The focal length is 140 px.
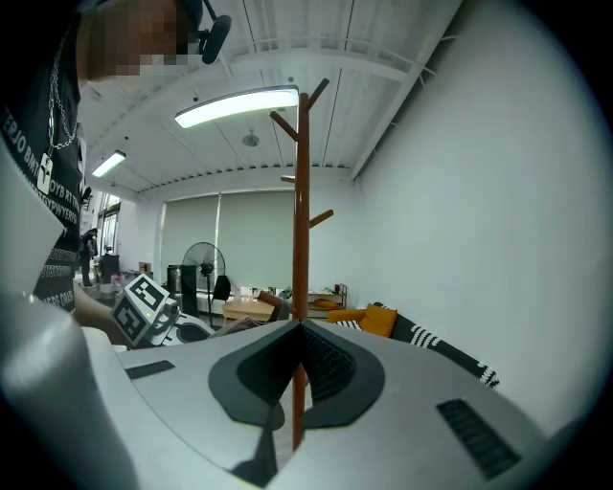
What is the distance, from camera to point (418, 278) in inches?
42.95

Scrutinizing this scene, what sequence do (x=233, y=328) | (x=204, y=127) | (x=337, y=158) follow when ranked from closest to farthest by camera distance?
(x=233, y=328), (x=204, y=127), (x=337, y=158)

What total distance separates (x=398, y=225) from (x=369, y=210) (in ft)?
2.67

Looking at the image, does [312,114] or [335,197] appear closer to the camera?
[312,114]

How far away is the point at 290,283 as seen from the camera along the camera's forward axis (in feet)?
8.54

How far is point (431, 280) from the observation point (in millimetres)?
926

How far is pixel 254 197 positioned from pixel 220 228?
3.055ft

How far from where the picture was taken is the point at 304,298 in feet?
0.93

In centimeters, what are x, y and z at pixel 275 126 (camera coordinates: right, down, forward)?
(-39.0, -155.3, 153.1)

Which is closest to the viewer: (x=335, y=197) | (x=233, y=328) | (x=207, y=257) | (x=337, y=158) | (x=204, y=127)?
(x=233, y=328)

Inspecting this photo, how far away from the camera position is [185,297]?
6.910 ft

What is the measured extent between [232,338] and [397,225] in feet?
5.77

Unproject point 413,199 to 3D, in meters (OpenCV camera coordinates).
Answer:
(1.026, -0.455, 1.162)

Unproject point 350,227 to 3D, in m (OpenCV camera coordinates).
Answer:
(0.788, -0.352, 2.496)

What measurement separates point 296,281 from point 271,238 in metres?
2.47

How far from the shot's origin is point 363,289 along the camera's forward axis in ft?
7.25

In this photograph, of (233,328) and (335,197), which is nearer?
(233,328)

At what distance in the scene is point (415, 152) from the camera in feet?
3.41

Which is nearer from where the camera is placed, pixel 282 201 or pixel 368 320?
pixel 368 320

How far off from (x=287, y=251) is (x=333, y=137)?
1998mm

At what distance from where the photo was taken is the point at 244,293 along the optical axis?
8.394ft

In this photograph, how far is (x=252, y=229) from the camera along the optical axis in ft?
8.80

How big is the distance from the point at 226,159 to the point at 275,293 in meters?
2.54
